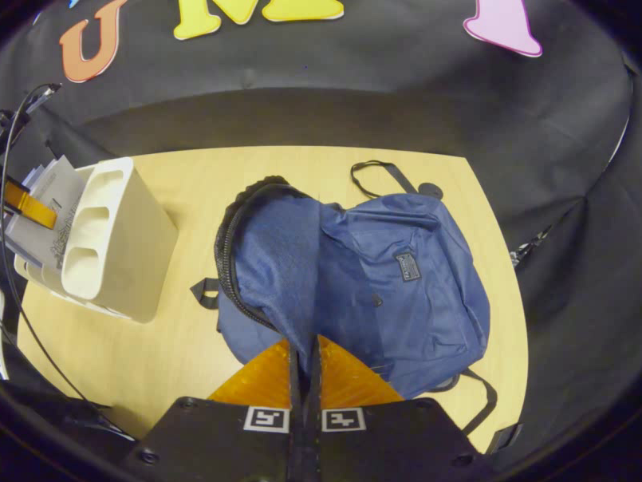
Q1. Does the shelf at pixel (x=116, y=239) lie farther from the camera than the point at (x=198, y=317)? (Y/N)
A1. N

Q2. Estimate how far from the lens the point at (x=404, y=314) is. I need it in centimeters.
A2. Its depth is about 30 centimeters.

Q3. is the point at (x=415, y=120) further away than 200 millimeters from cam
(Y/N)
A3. Y

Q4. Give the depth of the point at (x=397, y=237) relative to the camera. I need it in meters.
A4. 0.37 meters or so.

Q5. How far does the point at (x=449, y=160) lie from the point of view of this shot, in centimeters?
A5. About 52 centimeters from the camera.

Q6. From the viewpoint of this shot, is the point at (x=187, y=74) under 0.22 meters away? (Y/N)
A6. N

